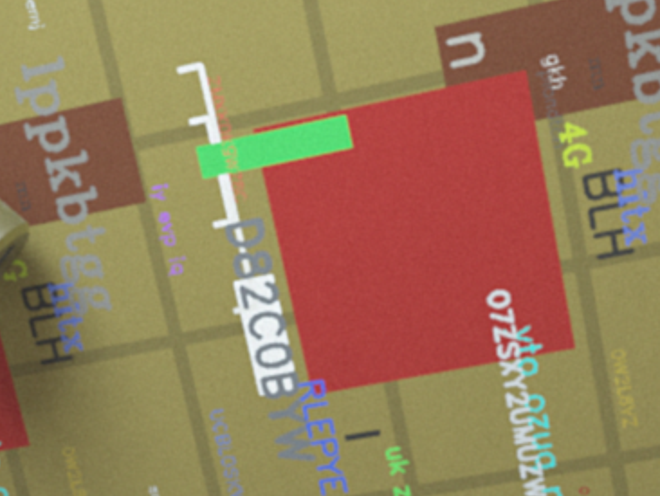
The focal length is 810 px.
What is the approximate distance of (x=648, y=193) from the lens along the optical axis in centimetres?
23.0

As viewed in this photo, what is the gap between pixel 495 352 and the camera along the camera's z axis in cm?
24.0

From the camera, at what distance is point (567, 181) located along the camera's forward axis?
0.229m

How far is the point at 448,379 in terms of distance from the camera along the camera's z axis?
0.242 m

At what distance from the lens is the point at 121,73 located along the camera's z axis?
0.739 ft

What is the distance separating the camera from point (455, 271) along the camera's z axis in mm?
235

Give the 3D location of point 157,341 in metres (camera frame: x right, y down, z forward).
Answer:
(-0.051, 0.028, 0.242)

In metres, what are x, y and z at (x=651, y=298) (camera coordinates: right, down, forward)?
(0.090, 0.014, 0.236)

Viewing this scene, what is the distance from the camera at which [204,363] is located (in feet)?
0.797

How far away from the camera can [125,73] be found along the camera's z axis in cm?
22.5

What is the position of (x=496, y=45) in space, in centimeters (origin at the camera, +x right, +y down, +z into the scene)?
(4.5, -5.5, 22.2)

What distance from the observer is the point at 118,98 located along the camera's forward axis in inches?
8.92
